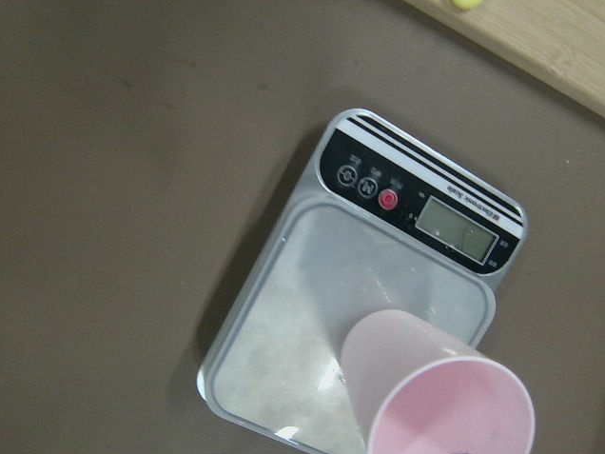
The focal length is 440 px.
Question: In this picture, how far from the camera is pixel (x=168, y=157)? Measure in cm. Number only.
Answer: 26.6

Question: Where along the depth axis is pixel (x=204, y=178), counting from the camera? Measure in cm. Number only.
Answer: 27.1

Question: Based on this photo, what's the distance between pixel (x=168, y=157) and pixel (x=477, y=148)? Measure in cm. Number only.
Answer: 19.7

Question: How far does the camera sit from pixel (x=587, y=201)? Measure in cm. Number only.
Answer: 31.0

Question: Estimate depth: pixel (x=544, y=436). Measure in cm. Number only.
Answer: 34.5

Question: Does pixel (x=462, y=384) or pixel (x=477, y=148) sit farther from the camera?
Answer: pixel (x=477, y=148)

